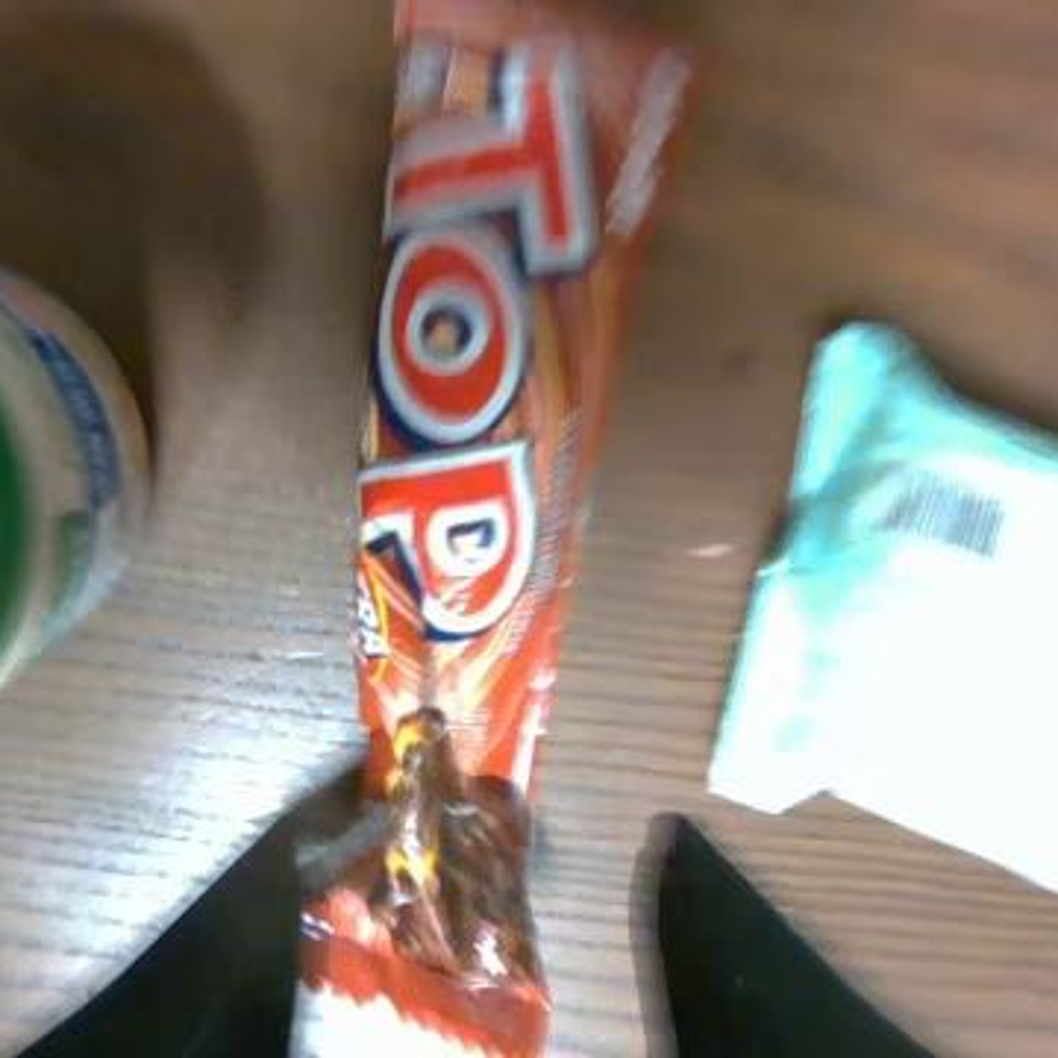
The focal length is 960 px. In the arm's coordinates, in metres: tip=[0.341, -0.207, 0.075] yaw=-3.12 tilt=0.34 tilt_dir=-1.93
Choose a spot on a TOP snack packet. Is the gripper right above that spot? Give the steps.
TOP snack packet: pixel (462, 504)
Going straight down, the gripper lands at: (421, 701)
Offset right in the picture ≈ 0.006 m
Offset up in the picture ≈ 0.031 m
Picture right, in the arm's axes = (cos(yaw), sin(yaw)) = (cos(-3.12), sin(-3.12)) = (-1.000, -0.022)
Picture up, in the arm's axes = (-sin(yaw), cos(yaw)) = (0.022, -1.000)
Move = offset right · picture right + offset up · picture up = 0.006 · (-1.000, -0.022) + 0.031 · (0.022, -1.000) = (-0.005, -0.031) m
Target = tip + move = (0.341, -0.207) + (-0.005, -0.031) = (0.336, -0.238) m
Distance to move = √((-0.005)² + (-0.031)²) = 0.031 m
Lined up (within 0.02 m)? 0.031 ≥ 0.02, so no
